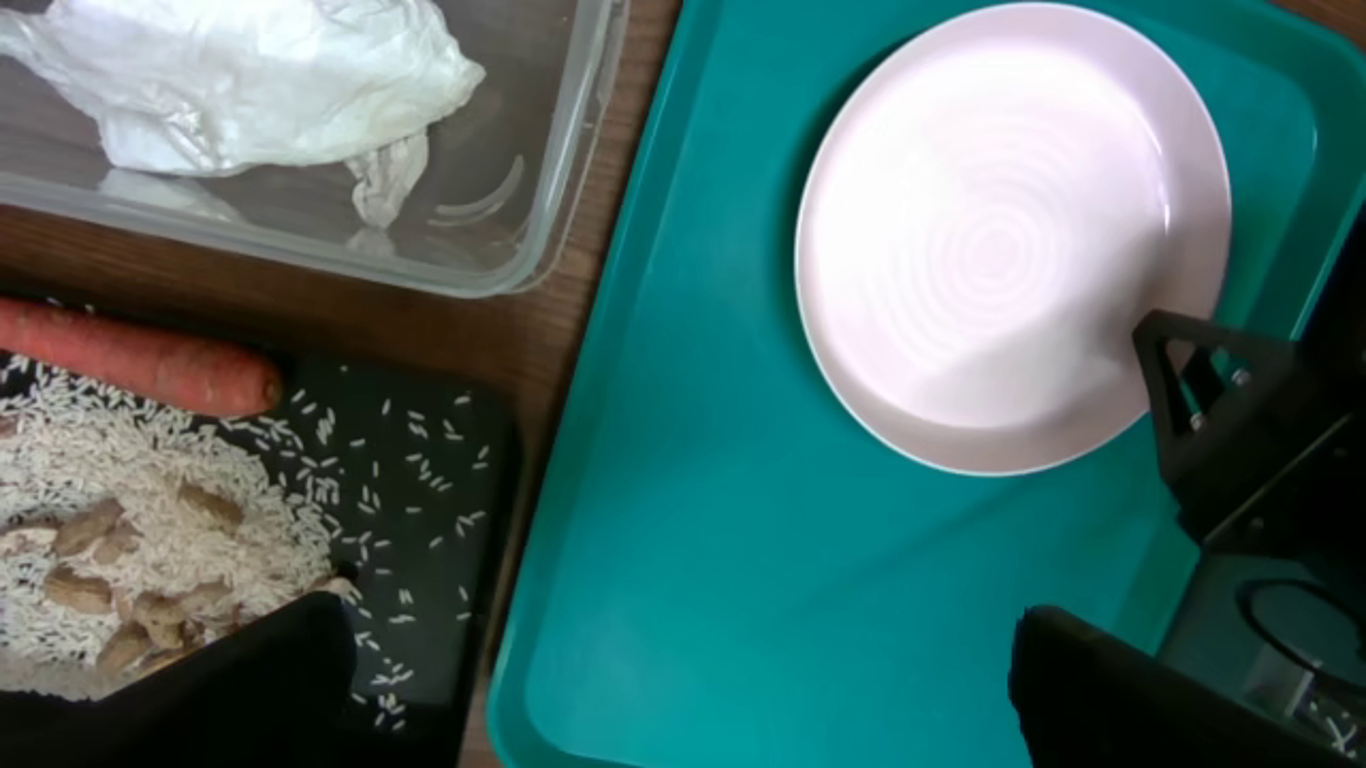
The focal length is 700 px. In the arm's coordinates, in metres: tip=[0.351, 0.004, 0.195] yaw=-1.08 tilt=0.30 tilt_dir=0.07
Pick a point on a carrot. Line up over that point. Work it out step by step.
Carrot: at (197, 374)
Spot straight below the gripper: (621, 381)
Gap right in the image ≈ -0.152 m
Gap up in the image ≈ 0.009 m
Image right, in the arm's axes = (cos(yaw), sin(yaw)) = (cos(-1.08), sin(-1.08)) = (0.471, -0.882)
Image up, in the arm's axes = (-sin(yaw), cos(yaw)) = (0.882, 0.471)
Move = gap right × image right + gap up × image up = -0.152 × (0.471, -0.882) + 0.009 × (0.882, 0.471) = (-0.064, 0.138) m
New position = tip + move = (0.351, 0.004) + (-0.064, 0.138) = (0.287, 0.142) m
Distance to move = √((-0.064)² + 0.138²) = 0.152 m
Lined up before moving (within 0.02 m)? 0.152 ≥ 0.02, so no
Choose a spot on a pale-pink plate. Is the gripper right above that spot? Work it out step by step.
Pale-pink plate: at (1017, 205)
Spot straight below the gripper: (621, 381)
Gap right in the image ≈ 0.165 m
Gap up in the image ≈ 0.076 m
Image right, in the arm's axes = (cos(yaw), sin(yaw)) = (cos(-1.08), sin(-1.08)) = (0.471, -0.882)
Image up, in the arm's axes = (-sin(yaw), cos(yaw)) = (0.882, 0.471)
Move = gap right × image right + gap up × image up = 0.165 × (0.471, -0.882) + 0.076 × (0.882, 0.471) = (0.145, -0.110) m
New position = tip + move = (0.351, 0.004) + (0.145, -0.110) = (0.496, -0.106) m
Distance to move = √(0.145² + (-0.110)²) = 0.182 m
Lined up (within 0.02 m)? 0.182 ≥ 0.02, so no
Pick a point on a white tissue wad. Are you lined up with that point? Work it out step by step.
White tissue wad: at (225, 86)
Spot straight below the gripper: (621, 381)
Gap right in the image ≈ -0.127 m
Gap up in the image ≈ 0.103 m
Image right, in the arm's axes = (cos(yaw), sin(yaw)) = (cos(-1.08), sin(-1.08)) = (0.471, -0.882)
Image up, in the arm's axes = (-sin(yaw), cos(yaw)) = (0.882, 0.471)
Move = gap right × image right + gap up × image up = -0.127 × (0.471, -0.882) + 0.103 × (0.882, 0.471) = (0.031, 0.161) m
New position = tip + move = (0.351, 0.004) + (0.031, 0.161) = (0.382, 0.165) m
Distance to move = √(0.031² + 0.161²) = 0.164 m
Lined up (within 0.02 m)? 0.164 ≥ 0.02, so no
